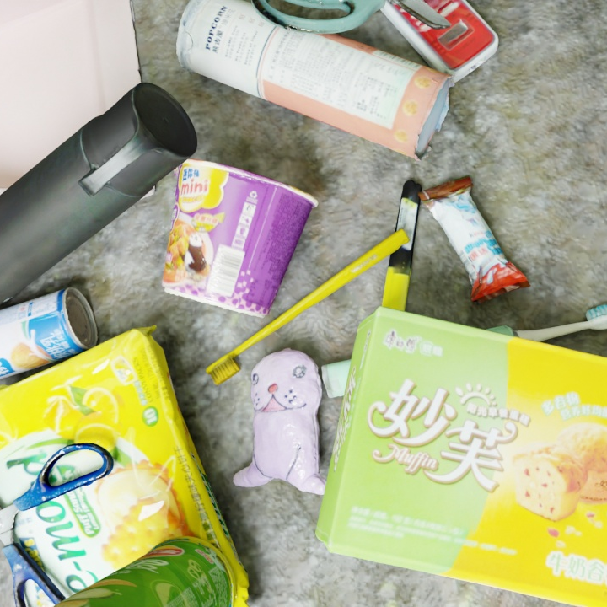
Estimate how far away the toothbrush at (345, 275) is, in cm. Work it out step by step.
Edges: (211, 377), (408, 234)
Real span across the view ≈ 18.9 cm
Span in pixels = √((408 - 211)² + (377 - 234)²) = 243 px
Focal length ≈ 770 px
Distance = focal length × real span / span in pixels = 770 × 18.9 / 243 = 59.9 cm
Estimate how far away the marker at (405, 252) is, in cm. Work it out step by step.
Edges: (413, 180), (393, 309)
Real span across the view ≈ 10.2 cm
Span in pixels = √((413 - 393)² + (309 - 180)²) = 131 px
Distance = focal length × real span / span in pixels = 770 × 10.2 / 131 = 60.0 cm
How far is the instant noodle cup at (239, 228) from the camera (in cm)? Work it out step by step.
Edges: (177, 168), (315, 206)
Real span across the view ≈ 10.9 cm
Span in pixels = √((315 - 177)² + (206 - 168)²) = 143 px
Distance = focal length × real span / span in pixels = 770 × 10.9 / 143 = 58.7 cm
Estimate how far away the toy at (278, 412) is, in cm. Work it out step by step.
Edges: (293, 349), (280, 480)
Real span across the view ≈ 9.9 cm
Span in pixels = √((293 - 280)² + (480 - 349)²) = 132 px
Distance = focal length × real span / span in pixels = 770 × 9.9 / 132 = 57.8 cm
